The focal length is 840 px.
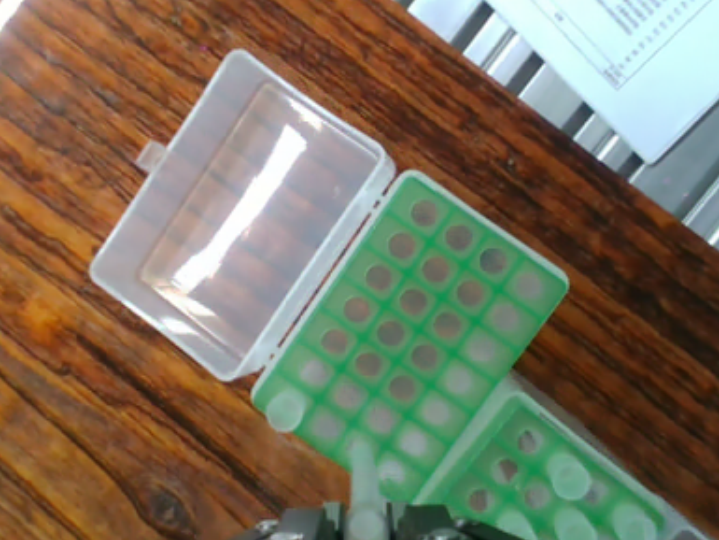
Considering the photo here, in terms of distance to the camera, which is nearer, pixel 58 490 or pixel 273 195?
pixel 273 195

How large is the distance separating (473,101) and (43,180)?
0.25 meters

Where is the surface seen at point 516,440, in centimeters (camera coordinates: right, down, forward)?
(6.7, 7.2, 35.7)

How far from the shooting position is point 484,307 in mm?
355

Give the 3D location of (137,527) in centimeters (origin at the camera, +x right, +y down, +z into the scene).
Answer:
(-13.4, 15.6, 51.3)

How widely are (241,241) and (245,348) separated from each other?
6.2cm

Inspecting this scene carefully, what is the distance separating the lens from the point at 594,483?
0.35 m

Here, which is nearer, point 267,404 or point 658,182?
point 267,404

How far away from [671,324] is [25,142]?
389 millimetres

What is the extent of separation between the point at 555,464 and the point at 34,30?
14.77 inches

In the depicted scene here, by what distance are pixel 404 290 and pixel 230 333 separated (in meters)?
0.14

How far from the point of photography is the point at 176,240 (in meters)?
0.43

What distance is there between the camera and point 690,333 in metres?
0.48

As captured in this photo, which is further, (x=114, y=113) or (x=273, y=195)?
(x=114, y=113)

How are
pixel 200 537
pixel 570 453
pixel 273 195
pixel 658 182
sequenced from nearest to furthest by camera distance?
pixel 570 453 < pixel 273 195 < pixel 658 182 < pixel 200 537

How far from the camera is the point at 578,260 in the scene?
1.584 ft

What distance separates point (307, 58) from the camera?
1.590 feet

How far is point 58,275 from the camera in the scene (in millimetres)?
505

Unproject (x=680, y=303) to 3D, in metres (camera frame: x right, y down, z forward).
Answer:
(0.185, 0.019, 0.481)

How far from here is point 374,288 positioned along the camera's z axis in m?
0.36

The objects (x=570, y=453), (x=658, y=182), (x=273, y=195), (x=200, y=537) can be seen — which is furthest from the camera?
(x=200, y=537)

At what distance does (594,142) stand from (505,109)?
54 mm

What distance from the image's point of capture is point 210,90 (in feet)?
1.34
